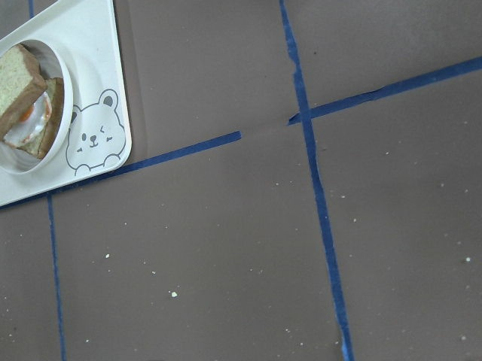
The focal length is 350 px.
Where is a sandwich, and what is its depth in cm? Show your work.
Location: (31, 98)
Edges: (32, 54), (32, 155)
Span in the image = 155 − 54 = 101 px
Physical span ≈ 14.4 cm
Distance from the camera = focal length × physical span / span in the image = 350 × 14.4 / 101 = 49.9 cm
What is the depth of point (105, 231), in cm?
46.0
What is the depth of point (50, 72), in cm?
50.0
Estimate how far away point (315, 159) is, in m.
0.337
